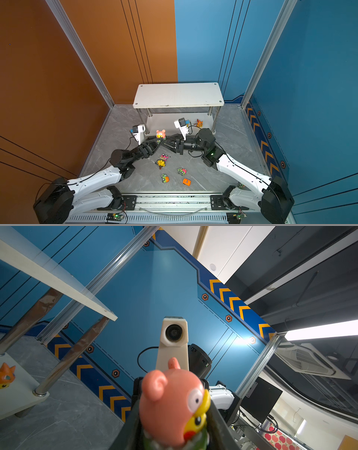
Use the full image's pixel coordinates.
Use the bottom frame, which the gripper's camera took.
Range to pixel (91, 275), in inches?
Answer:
~28 inches.
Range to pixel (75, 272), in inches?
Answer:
~24 inches.
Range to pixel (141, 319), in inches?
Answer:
~30 inches.
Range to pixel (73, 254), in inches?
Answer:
~22 inches.
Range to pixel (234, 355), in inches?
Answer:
~30 inches.
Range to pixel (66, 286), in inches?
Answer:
~7 inches.
